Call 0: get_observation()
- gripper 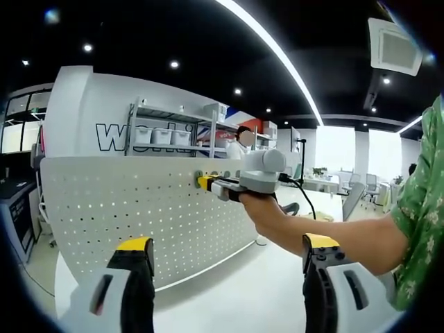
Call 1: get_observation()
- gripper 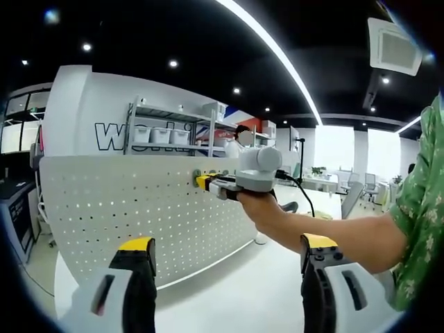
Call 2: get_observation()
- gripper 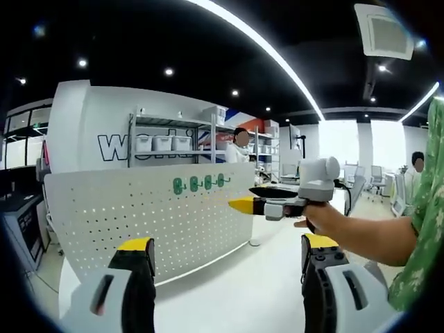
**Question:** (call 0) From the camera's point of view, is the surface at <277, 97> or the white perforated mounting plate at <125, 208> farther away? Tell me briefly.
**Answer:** I think the surface at <277, 97>.

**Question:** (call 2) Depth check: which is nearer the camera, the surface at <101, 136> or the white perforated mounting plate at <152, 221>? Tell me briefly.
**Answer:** The white perforated mounting plate at <152, 221>, I think.

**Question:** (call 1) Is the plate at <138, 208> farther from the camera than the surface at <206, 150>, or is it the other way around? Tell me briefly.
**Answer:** I'd go with the surface at <206, 150>.

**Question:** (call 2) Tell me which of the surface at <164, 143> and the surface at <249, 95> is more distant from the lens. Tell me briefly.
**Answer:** The surface at <249, 95> sits farther back.

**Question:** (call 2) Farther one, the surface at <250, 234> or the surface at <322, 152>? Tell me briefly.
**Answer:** The surface at <322, 152> is the more distant one.

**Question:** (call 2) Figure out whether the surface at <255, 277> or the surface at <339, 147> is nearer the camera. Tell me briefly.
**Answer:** The surface at <255, 277>, by the look of it.

